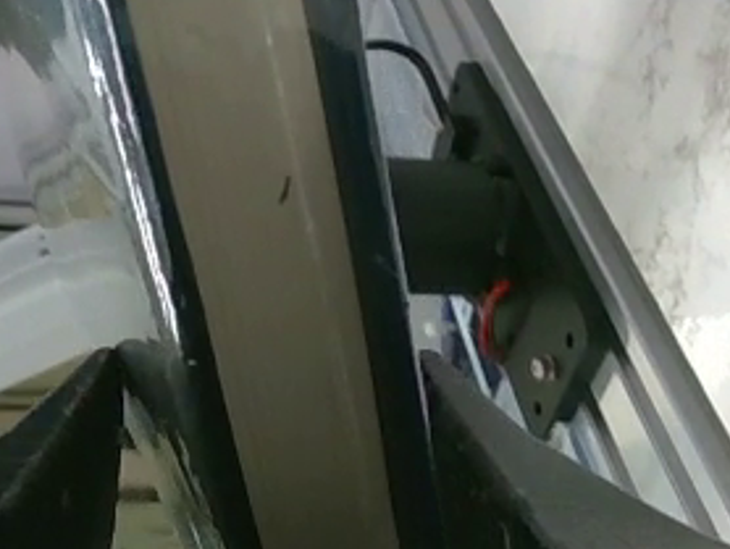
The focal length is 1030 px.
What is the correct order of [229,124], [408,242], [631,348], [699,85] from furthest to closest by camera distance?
[408,242]
[631,348]
[699,85]
[229,124]

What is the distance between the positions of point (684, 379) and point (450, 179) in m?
0.146

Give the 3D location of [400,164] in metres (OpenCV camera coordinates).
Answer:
(0.015, -0.050, 0.462)

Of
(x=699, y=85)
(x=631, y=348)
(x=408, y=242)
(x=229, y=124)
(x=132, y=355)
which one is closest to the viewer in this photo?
(x=229, y=124)

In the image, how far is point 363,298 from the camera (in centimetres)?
10.0

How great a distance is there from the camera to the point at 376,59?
0.708 m

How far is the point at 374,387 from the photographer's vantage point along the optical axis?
104 mm

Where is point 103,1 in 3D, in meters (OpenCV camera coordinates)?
(-0.022, -0.023, 0.083)

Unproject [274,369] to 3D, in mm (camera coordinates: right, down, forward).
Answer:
(-9, 9, 100)

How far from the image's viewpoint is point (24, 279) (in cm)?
43.8

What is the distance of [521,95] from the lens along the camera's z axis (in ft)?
1.572

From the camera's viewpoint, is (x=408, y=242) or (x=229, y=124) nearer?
(x=229, y=124)

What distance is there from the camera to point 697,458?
0.337 meters

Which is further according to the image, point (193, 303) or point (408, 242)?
point (408, 242)

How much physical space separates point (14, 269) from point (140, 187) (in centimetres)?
37.7

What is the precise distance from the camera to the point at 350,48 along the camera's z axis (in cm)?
9.2

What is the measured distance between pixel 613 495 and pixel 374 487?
0.026 m

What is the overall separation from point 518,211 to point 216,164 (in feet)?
1.208

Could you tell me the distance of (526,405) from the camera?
0.436 metres

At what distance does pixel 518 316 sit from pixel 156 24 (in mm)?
373

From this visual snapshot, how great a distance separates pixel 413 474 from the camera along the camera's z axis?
109mm

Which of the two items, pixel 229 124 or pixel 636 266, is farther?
pixel 636 266
